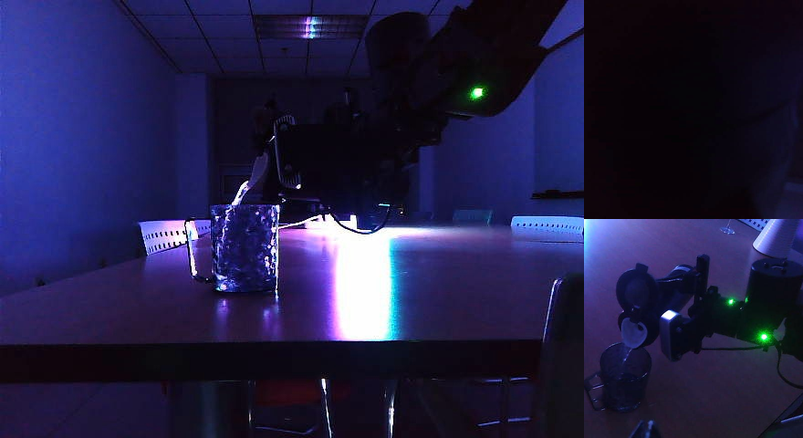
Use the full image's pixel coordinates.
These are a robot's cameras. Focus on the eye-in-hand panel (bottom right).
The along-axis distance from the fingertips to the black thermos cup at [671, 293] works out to 27 cm.
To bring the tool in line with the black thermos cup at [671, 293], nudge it right.
